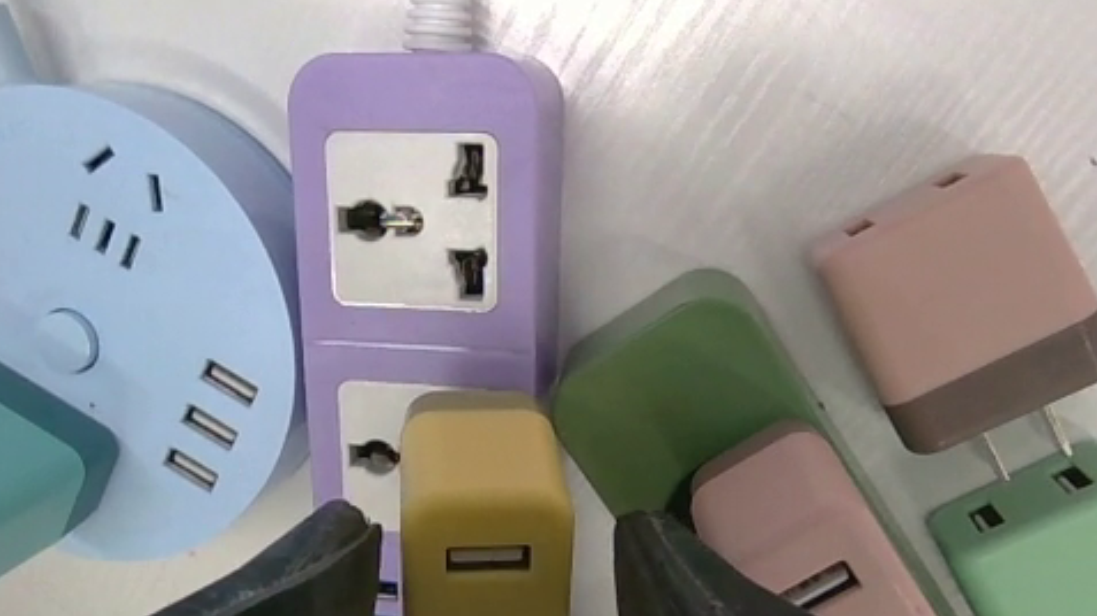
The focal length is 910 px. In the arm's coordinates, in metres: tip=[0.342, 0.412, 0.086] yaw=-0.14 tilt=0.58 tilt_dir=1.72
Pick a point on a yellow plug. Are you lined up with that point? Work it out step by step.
Yellow plug: at (486, 499)
Spot straight below the gripper: (493, 519)
Offset right in the picture ~ 0.001 m
Offset up in the picture ~ 0.007 m
Picture right, in the arm's axes = (cos(yaw), sin(yaw)) = (cos(-0.14), sin(-0.14)) = (0.990, -0.140)
Picture up, in the arm's axes = (-sin(yaw), cos(yaw)) = (0.140, 0.990)
Move = offset right * picture right + offset up * picture up = 0.001 * (0.990, -0.140) + 0.007 * (0.140, 0.990) = (0.002, 0.007) m
Target = tip + move = (0.342, 0.412) + (0.002, 0.007) = (0.344, 0.419) m
Distance to move = sqrt(0.002**2 + 0.007**2) = 0.007 m
Lined up (within 0.02 m)? 0.007 < 0.02, so yes
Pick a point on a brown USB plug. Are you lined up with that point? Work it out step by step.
Brown USB plug: at (967, 304)
Spot straight below the gripper: (493, 519)
Offset right in the picture ~ 0.080 m
Offset up in the picture ~ 0.032 m
Picture right, in the arm's axes = (cos(yaw), sin(yaw)) = (cos(-0.14), sin(-0.14)) = (0.990, -0.140)
Picture up, in the arm's axes = (-sin(yaw), cos(yaw)) = (0.140, 0.990)
Move = offset right * picture right + offset up * picture up = 0.080 * (0.990, -0.140) + 0.032 * (0.140, 0.990) = (0.084, 0.020) m
Target = tip + move = (0.342, 0.412) + (0.084, 0.020) = (0.426, 0.432) m
Distance to move = sqrt(0.084**2 + 0.020**2) = 0.086 m
Lined up (within 0.02 m)? 0.086 >= 0.02, so no
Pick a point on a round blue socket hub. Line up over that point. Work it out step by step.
Round blue socket hub: at (93, 240)
Spot straight below the gripper: (493, 519)
Offset right in the picture ~ -0.095 m
Offset up in the picture ~ 0.038 m
Picture right, in the arm's axes = (cos(yaw), sin(yaw)) = (cos(-0.14), sin(-0.14)) = (0.990, -0.140)
Picture up, in the arm's axes = (-sin(yaw), cos(yaw)) = (0.140, 0.990)
Move = offset right * picture right + offset up * picture up = -0.095 * (0.990, -0.140) + 0.038 * (0.140, 0.990) = (-0.089, 0.051) m
Target = tip + move = (0.342, 0.412) + (-0.089, 0.051) = (0.253, 0.463) m
Distance to move = sqrt((-0.089)**2 + 0.051**2) = 0.103 m
Lined up already (within 0.02 m)? 0.103 >= 0.02, so no
